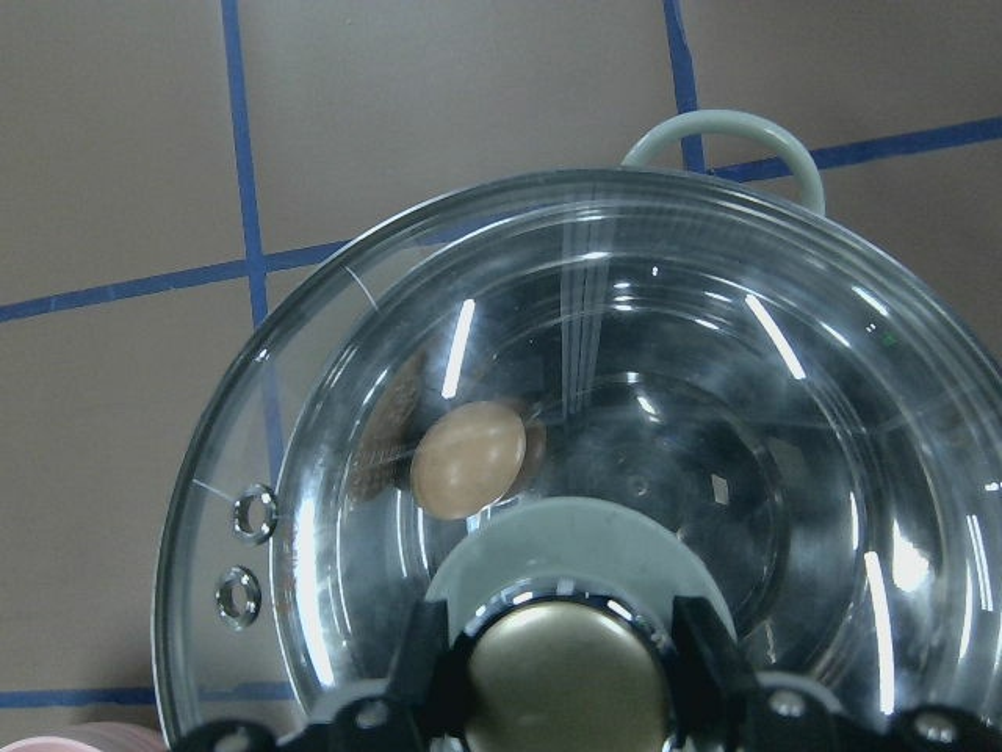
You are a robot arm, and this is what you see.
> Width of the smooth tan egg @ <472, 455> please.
Approx. 0.054 metres
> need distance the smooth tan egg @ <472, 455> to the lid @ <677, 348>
Approx. 0.095 metres
